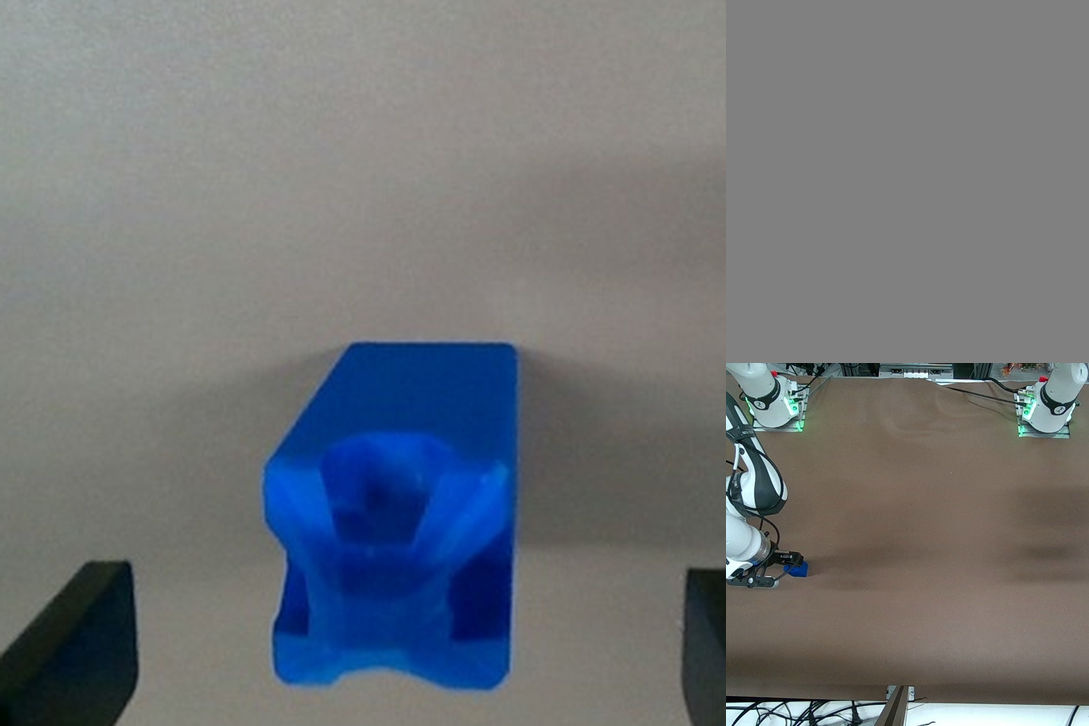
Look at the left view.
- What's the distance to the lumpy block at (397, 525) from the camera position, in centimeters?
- The camera is 16.9 cm from the lumpy block at (397, 525).
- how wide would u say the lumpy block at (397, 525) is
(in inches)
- Something like 1.8 in.
